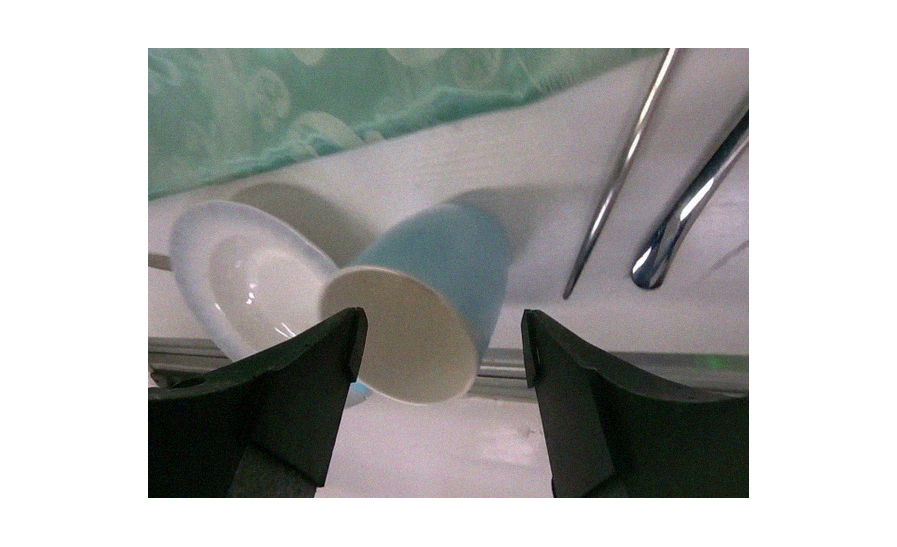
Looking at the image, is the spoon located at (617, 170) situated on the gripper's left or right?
Easy: right.
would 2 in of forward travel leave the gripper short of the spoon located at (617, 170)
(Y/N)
Y
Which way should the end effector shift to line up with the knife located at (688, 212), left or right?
Pretty sure it's right.
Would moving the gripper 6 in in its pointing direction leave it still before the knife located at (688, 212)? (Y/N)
N
